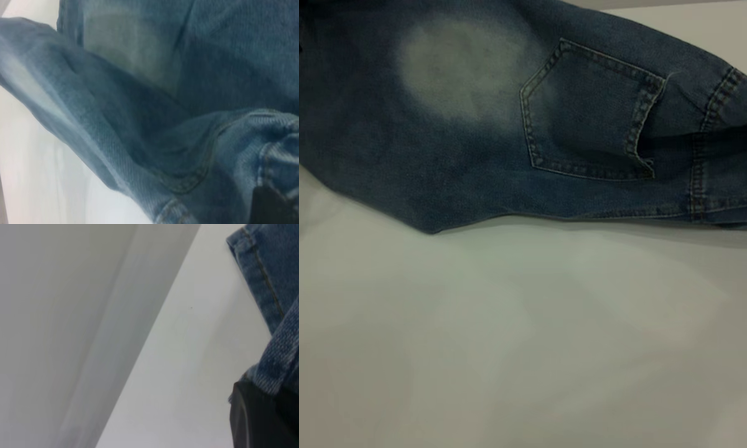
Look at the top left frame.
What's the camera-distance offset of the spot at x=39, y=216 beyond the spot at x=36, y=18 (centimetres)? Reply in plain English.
How much farther the spot at x=39, y=216 is than the spot at x=36, y=18 from the camera: 9.2 centimeters.
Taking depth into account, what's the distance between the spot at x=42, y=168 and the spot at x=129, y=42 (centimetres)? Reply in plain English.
The Euclidean distance from the spot at x=42, y=168 to the spot at x=129, y=42 measures 38.7 centimeters.
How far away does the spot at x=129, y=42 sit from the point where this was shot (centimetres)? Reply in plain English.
The spot at x=129, y=42 has a depth from the camera of 32.5 centimeters.
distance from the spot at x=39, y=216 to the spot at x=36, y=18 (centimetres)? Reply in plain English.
Measured point to point, the spot at x=39, y=216 and the spot at x=36, y=18 are 35.7 centimeters apart.
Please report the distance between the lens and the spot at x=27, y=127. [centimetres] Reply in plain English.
From where the picture was taken, the spot at x=27, y=127 is about 67.1 centimeters away.
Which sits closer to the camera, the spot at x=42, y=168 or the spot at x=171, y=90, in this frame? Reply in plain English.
The spot at x=42, y=168 and the spot at x=171, y=90 differ in depth, and the closer of them is the spot at x=171, y=90.
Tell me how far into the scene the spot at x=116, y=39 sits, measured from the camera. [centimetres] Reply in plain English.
The camera is separated from the spot at x=116, y=39 by 33.8 centimeters.
